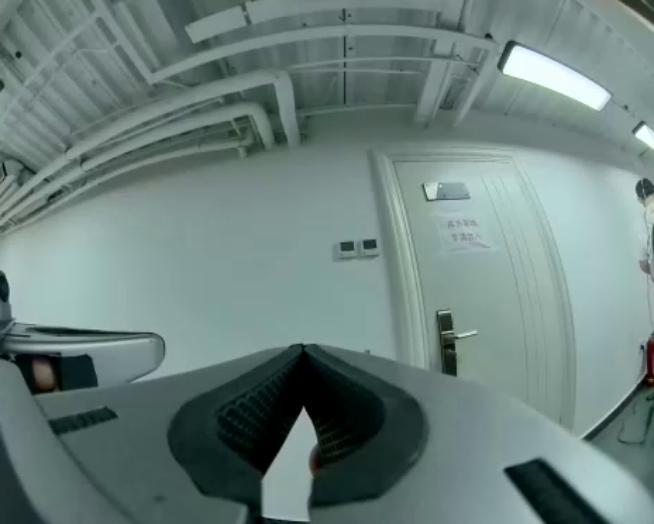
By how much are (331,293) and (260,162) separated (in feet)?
3.151

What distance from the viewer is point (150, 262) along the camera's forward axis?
42.79 inches

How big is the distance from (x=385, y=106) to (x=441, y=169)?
58.4 centimetres

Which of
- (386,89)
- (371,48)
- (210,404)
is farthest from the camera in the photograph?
(386,89)

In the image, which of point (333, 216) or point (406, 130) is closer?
point (333, 216)

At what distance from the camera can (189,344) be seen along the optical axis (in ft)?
3.145

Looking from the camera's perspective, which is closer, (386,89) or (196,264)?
(196,264)

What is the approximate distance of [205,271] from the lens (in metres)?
1.069

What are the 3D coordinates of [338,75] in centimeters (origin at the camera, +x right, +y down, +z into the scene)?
(11.7, -126.8, 114.4)

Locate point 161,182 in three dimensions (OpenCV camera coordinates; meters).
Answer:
(-1.254, -0.585, 1.260)

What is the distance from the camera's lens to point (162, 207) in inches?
47.09

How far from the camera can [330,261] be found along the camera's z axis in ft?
3.521

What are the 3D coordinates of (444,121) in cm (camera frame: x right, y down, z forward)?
(94.7, -105.3, 135.8)

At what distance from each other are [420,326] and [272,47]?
177.0 centimetres

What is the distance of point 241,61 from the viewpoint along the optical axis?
929mm

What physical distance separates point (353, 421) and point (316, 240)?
1048mm

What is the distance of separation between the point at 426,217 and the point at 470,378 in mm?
856

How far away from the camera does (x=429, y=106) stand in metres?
1.184

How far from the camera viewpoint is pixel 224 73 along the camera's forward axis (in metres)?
0.953

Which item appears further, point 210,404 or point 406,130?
point 406,130

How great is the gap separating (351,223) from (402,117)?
1007 mm

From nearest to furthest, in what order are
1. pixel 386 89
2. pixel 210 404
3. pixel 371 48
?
pixel 210 404
pixel 371 48
pixel 386 89

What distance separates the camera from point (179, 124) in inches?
37.31
